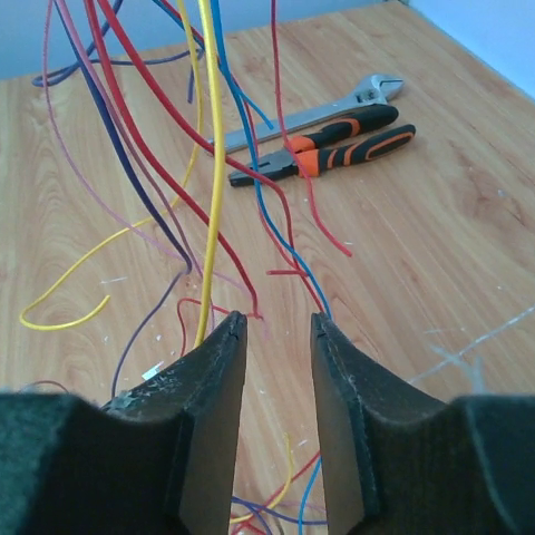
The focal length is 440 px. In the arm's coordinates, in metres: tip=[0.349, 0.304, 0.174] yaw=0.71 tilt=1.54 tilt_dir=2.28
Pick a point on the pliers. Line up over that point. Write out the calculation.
Pliers: at (278, 166)
Going straight down, the gripper lands at: (272, 452)
Gap right in the picture ≈ 0.003 m
Gap up in the picture ≈ 0.256 m
Picture right, in the arm's axes = (cos(yaw), sin(yaw)) = (cos(0.71), sin(0.71)) = (0.758, 0.652)
Picture up, in the arm's axes = (-sin(yaw), cos(yaw)) = (-0.652, 0.758)
Move = gap right · picture right + gap up · picture up = 0.003 · (0.758, 0.652) + 0.256 · (-0.652, 0.758) = (-0.165, 0.196) m
Target = tip + move = (0.349, 0.304) + (-0.165, 0.196) = (0.184, 0.500) m
Length of the move = √((-0.165)² + 0.196²) = 0.256 m
Lined up already (within 0.02 m)? 0.256 ≥ 0.02, so no
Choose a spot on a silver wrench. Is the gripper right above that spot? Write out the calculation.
Silver wrench: at (377, 88)
Going straight down, the gripper lands at: (272, 452)
Gap right in the picture ≈ 0.115 m
Gap up in the picture ≈ 0.389 m
Picture right, in the arm's axes = (cos(yaw), sin(yaw)) = (cos(0.71), sin(0.71)) = (0.758, 0.652)
Picture up, in the arm's axes = (-sin(yaw), cos(yaw)) = (-0.652, 0.758)
Move = gap right · picture right + gap up · picture up = 0.115 · (0.758, 0.652) + 0.389 · (-0.652, 0.758) = (-0.166, 0.370) m
Target = tip + move = (0.349, 0.304) + (-0.166, 0.370) = (0.183, 0.674) m
Length of the move = √((-0.166)² + 0.370²) = 0.406 m
Lined up (within 0.02 m)? 0.406 ≥ 0.02, so no
